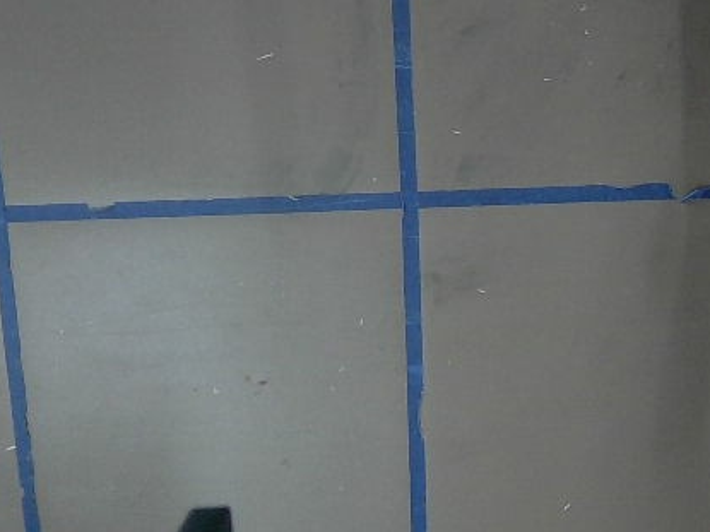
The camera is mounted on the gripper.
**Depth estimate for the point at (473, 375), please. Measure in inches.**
18.9 inches

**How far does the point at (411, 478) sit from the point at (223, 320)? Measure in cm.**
15.1 centimetres

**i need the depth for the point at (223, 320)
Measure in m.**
0.487 metres

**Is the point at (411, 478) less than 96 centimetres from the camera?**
yes

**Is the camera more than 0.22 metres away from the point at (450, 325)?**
yes

